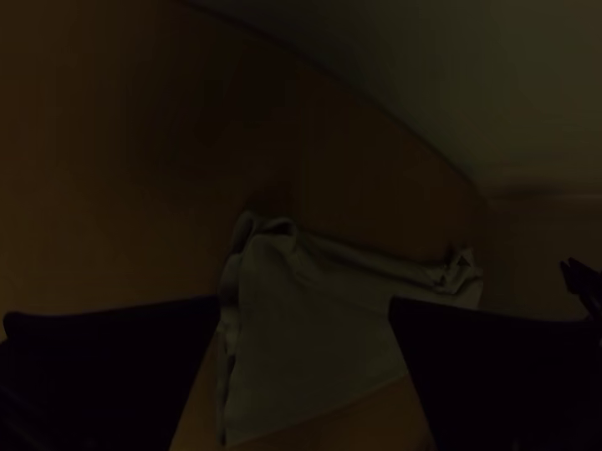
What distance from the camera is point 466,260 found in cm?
54.0

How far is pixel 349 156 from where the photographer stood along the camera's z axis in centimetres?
31.7

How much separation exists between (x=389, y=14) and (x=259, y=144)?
18.2 cm

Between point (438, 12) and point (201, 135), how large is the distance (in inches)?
9.74

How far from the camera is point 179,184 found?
191 millimetres

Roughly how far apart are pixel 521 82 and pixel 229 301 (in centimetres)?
43.4

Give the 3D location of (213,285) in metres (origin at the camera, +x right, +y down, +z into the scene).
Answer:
(-0.065, 0.045, 0.206)

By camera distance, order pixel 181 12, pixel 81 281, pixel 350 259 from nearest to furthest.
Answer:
1. pixel 81 281
2. pixel 181 12
3. pixel 350 259

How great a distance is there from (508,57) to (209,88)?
1.078ft

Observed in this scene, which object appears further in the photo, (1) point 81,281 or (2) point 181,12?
(2) point 181,12

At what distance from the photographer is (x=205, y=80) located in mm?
203

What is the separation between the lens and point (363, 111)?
342mm

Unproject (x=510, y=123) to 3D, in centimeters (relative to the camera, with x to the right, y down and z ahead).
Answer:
(36.7, -18.2, 38.6)

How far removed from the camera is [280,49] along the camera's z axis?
0.26m

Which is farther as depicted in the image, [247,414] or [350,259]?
[350,259]

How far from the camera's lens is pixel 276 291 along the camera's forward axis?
0.774ft

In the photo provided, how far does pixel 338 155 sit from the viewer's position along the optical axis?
0.30 m

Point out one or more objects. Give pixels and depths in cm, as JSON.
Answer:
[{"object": "t-shirt", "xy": [314, 334], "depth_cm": 26.2}]
